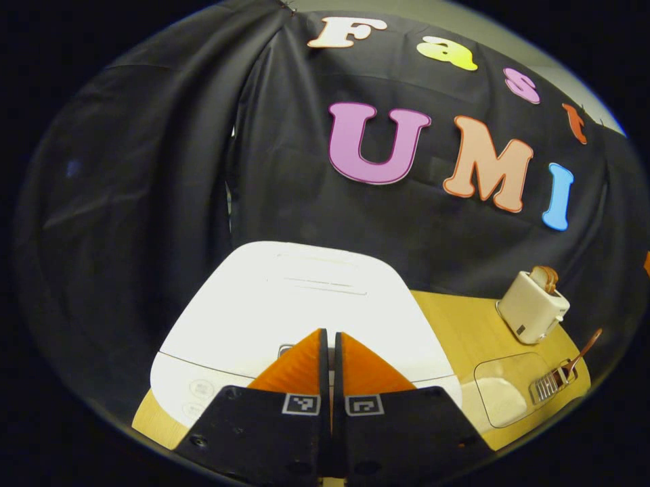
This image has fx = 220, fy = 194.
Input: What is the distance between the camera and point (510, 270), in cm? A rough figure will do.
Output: 61 cm, roughly.
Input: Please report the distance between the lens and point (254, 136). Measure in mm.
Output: 543 mm, roughly.
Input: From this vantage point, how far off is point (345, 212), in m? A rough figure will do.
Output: Looks like 0.65 m.
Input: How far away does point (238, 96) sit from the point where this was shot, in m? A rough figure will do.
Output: Close to 0.47 m.
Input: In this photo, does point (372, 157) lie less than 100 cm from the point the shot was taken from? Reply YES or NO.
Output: YES
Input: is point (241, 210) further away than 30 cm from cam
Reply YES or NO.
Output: YES
